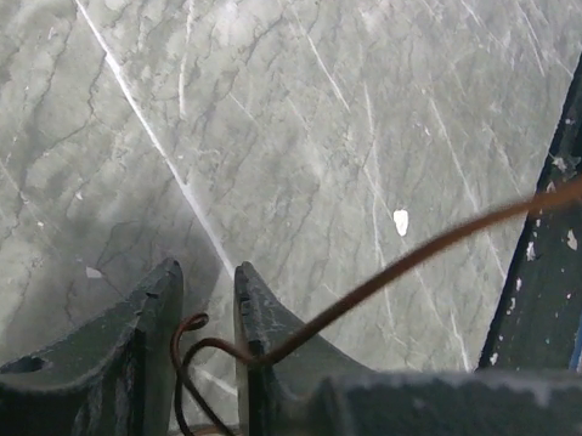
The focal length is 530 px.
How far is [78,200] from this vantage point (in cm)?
13.5

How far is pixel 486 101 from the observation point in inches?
10.31

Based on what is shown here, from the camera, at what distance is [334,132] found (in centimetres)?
19.6

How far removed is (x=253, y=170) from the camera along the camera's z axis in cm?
17.2

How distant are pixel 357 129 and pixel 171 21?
3.23 inches

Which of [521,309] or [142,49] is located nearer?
[142,49]

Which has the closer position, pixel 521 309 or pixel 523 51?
pixel 521 309

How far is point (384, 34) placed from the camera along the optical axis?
0.718 feet

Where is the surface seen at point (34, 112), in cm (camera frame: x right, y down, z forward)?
(-6.7, -2.8, 12.9)

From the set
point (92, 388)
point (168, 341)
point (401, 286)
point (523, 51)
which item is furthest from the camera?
point (523, 51)

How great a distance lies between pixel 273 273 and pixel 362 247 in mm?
42

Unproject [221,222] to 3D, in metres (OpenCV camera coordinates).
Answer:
(-0.022, 0.002, 0.163)

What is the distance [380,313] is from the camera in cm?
20.4

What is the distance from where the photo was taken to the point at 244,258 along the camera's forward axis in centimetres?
16.7

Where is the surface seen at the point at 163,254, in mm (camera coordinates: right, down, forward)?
(-37, 11, 149)

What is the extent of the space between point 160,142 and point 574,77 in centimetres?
27.5

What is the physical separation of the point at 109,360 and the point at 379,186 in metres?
0.15

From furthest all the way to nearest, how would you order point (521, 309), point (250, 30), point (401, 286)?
point (521, 309)
point (401, 286)
point (250, 30)

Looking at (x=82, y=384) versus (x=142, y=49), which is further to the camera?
(x=142, y=49)

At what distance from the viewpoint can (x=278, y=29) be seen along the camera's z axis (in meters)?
0.18

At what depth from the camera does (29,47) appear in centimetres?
13.0

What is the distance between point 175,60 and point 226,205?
0.05 meters

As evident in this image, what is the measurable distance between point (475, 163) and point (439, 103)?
0.112 feet
